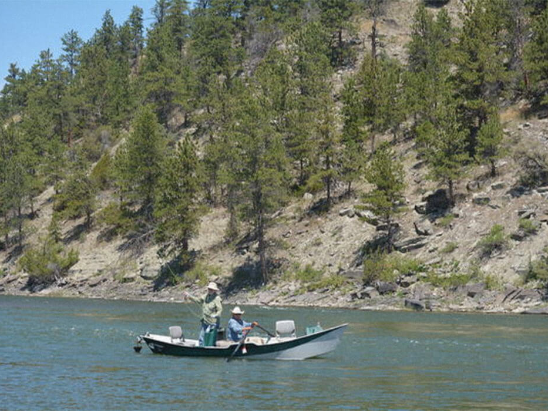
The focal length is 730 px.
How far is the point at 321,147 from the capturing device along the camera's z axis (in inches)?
2694

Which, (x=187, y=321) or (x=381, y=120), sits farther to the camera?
(x=381, y=120)

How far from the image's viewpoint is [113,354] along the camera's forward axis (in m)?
29.3

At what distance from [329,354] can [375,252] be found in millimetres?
28610

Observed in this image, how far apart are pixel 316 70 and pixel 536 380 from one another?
2339 inches

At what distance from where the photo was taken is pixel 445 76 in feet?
229

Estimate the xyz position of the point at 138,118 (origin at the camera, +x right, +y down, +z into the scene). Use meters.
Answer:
(-14.21, -9.17, 76.31)

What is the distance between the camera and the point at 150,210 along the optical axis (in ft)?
248

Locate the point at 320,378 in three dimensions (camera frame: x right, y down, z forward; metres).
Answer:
(1.52, 5.67, 23.77)

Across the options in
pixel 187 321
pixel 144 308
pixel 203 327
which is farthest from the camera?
pixel 144 308

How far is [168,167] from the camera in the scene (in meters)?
68.9

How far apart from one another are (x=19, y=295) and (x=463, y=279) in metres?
44.1

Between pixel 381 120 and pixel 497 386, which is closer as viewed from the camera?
pixel 497 386

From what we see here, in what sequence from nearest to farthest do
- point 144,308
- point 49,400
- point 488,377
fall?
point 49,400 → point 488,377 → point 144,308

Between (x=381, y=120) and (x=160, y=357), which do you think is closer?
(x=160, y=357)

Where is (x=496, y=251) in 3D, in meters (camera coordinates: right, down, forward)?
(15.92, 3.30, 51.91)

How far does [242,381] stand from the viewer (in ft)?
77.4

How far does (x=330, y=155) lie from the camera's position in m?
67.3

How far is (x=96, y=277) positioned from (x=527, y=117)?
43.9 metres

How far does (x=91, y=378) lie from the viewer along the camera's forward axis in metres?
23.4

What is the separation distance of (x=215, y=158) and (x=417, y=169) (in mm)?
19625

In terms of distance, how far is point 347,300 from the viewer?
5438cm

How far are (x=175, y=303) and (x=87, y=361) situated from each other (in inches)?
1361
